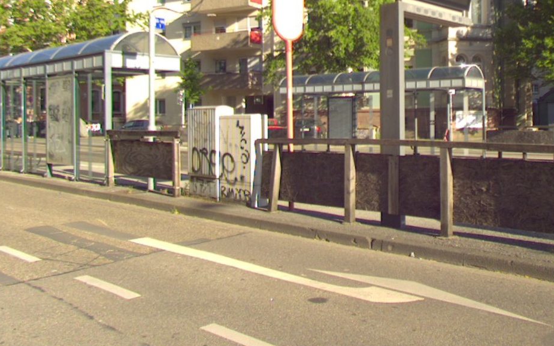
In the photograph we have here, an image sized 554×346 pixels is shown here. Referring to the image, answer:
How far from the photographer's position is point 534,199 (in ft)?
18.5

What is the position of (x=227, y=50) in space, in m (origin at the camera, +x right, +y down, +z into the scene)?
(-3.30, -8.20, 41.19)

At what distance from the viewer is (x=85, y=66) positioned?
12446 millimetres

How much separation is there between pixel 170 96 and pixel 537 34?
27.7 metres

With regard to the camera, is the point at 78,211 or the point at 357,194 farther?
the point at 78,211

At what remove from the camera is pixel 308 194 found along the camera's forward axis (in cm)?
799

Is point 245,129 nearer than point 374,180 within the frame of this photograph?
No

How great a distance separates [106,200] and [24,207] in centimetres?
126

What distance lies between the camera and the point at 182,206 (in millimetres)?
9415

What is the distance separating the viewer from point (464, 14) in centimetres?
767

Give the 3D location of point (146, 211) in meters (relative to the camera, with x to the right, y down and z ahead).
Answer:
(-1.99, 0.55, 9.74)

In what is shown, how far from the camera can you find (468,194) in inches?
244

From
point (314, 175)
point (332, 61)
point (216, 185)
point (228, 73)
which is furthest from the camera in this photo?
point (228, 73)

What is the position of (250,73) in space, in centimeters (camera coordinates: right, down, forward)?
(-173, -656, 4049)

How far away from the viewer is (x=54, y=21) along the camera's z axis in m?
49.5

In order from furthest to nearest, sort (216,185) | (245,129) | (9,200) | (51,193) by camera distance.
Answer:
(51,193) > (9,200) > (216,185) > (245,129)

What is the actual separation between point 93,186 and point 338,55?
1942 centimetres

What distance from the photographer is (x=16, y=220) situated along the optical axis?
9.13 m

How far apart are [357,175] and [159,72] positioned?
7.17 m

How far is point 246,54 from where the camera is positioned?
4209 centimetres

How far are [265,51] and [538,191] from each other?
36.6 meters

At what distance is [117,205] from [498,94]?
33.4 metres

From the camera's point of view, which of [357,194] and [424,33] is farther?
[424,33]
